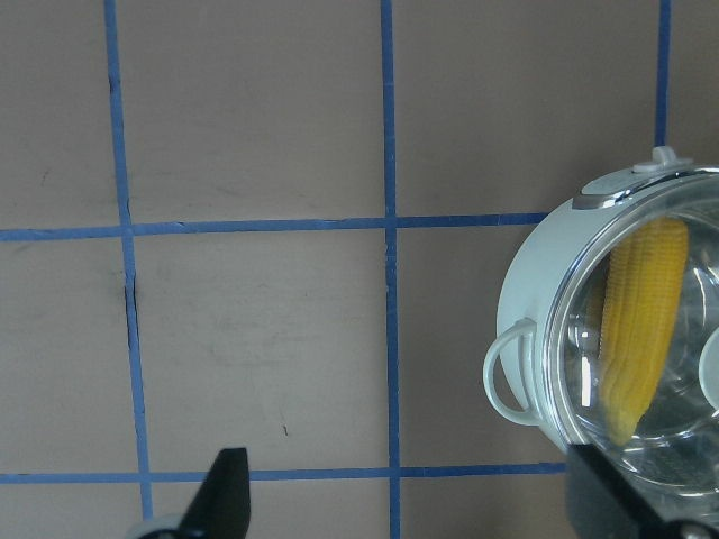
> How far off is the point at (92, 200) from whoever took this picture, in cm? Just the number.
46.9
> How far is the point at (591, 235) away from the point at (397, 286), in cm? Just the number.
18.2
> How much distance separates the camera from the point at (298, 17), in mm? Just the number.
450
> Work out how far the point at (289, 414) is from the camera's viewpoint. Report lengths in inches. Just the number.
19.3
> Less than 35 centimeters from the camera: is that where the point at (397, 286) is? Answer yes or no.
No.
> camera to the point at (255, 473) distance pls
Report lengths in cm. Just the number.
49.7
